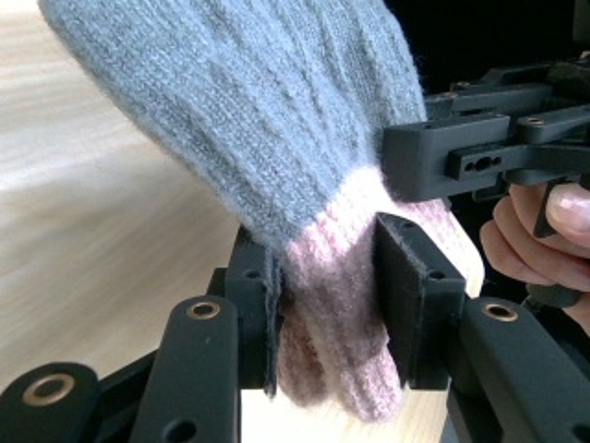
Prompt: What distance is the pink knit @ (334, 333) from the camera at (cm)?
Response: 9.1

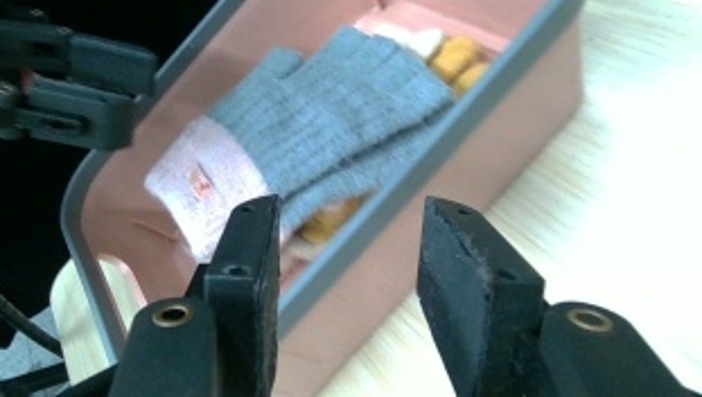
Prompt: What distance is the surface at (251, 325) from the camera at (cm)?
Response: 7.2

